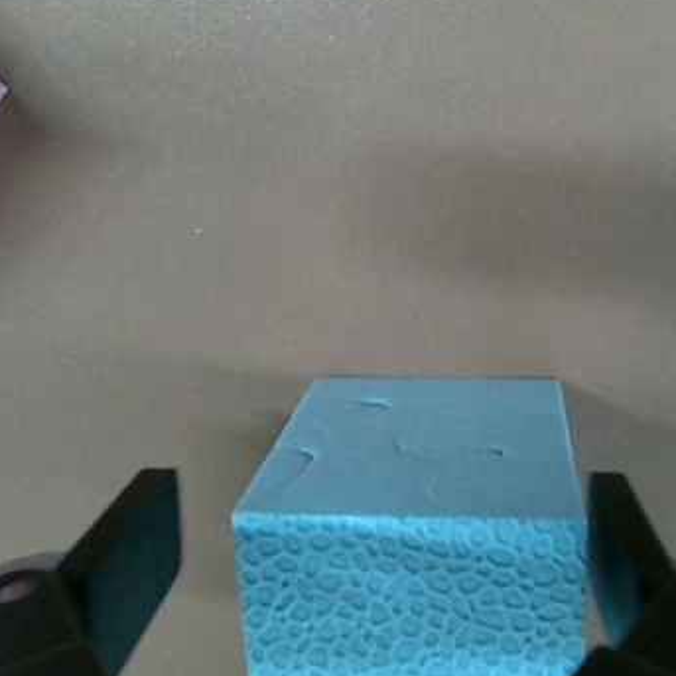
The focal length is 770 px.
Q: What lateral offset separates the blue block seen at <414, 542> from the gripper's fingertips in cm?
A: The side-to-side move that centers the gripper on the blue block seen at <414, 542> is 0.8 centimeters to the right.
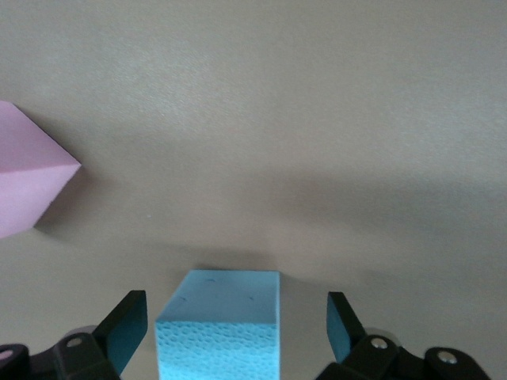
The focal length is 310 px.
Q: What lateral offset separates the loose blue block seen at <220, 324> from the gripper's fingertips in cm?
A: The side-to-side move that centers the gripper on the loose blue block seen at <220, 324> is 0.7 centimeters to the left.
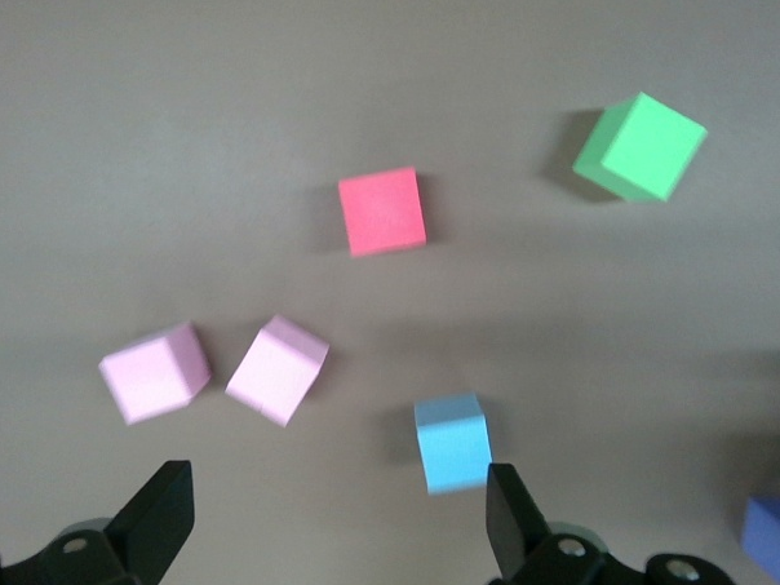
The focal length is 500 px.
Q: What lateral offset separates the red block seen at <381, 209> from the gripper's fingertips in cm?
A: The side-to-side move that centers the gripper on the red block seen at <381, 209> is 1.8 centimeters to the right.
